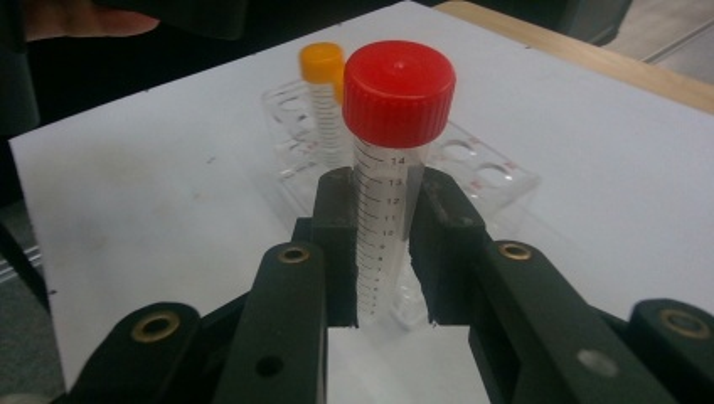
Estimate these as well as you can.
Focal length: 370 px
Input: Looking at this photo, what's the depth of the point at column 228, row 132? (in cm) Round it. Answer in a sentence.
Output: The point at column 228, row 132 appears at a camera distance of 33 cm.
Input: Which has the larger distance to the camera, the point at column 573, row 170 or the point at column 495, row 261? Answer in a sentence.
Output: Between the point at column 495, row 261 and the point at column 573, row 170, the one that lies farther from the camera is the point at column 573, row 170.
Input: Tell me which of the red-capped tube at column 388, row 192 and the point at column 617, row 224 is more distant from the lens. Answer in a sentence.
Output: From the camera's viewpoint, the farther of the red-capped tube at column 388, row 192 and the point at column 617, row 224 is the point at column 617, row 224.
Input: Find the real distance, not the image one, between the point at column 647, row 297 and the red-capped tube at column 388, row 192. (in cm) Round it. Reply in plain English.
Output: Straight-line distance, the point at column 647, row 297 to the red-capped tube at column 388, row 192: 21 cm.
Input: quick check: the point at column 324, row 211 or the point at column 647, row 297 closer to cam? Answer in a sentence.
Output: Depth-wise, of the point at column 324, row 211 and the point at column 647, row 297, the nearer is the point at column 324, row 211.
